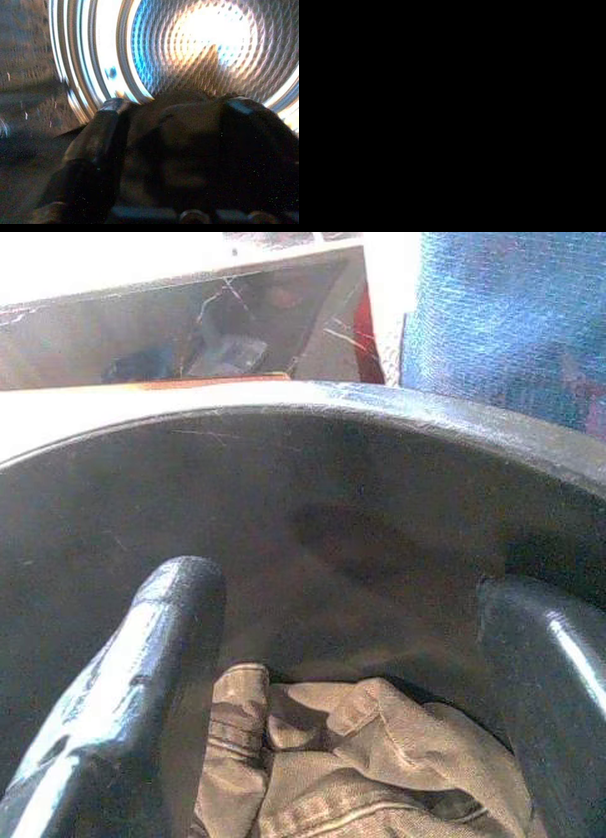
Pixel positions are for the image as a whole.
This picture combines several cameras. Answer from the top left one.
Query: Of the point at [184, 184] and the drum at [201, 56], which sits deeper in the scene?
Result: Farther: the drum at [201, 56]
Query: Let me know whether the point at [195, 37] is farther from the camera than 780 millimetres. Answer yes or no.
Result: no
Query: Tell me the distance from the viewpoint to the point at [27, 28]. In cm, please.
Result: 35.3 centimetres.
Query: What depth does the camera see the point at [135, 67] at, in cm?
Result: It's 42.6 centimetres away.
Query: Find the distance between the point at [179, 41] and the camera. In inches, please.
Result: That's 15.5 inches.
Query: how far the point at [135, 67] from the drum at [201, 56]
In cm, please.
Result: I get 14.5 centimetres.
